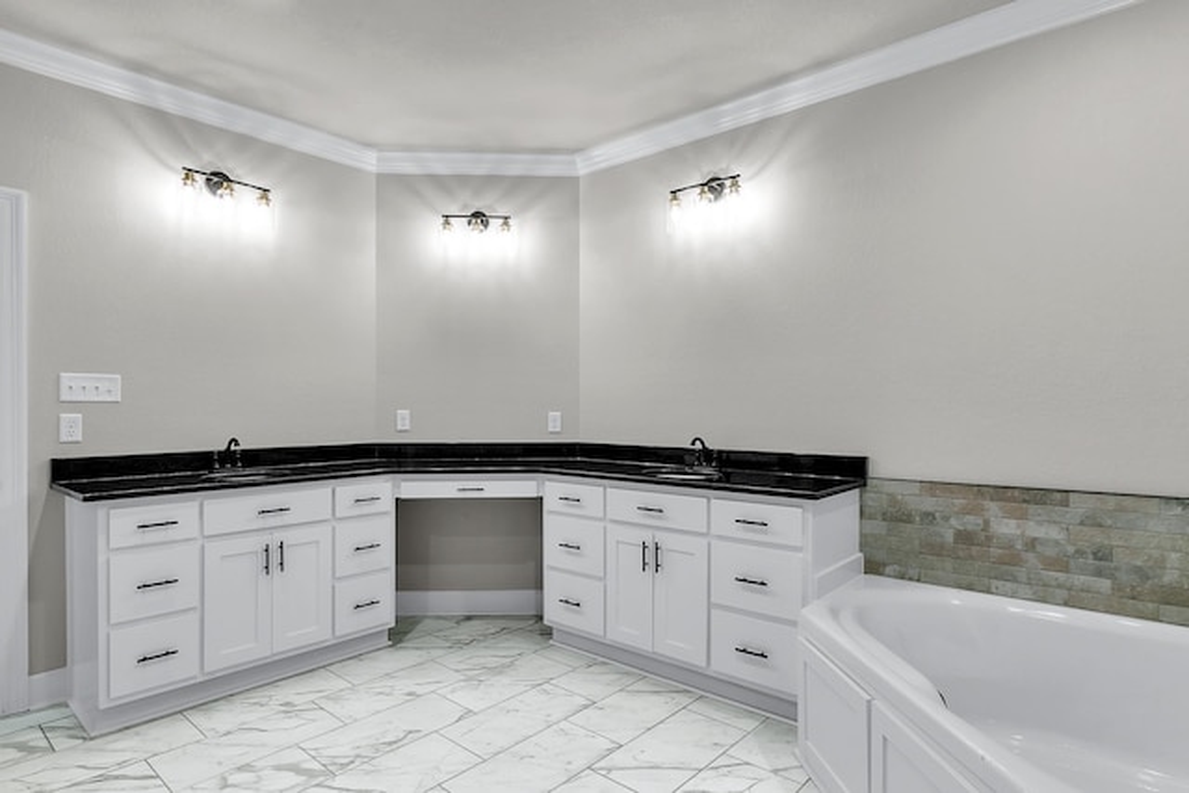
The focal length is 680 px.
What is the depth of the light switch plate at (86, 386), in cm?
294.9
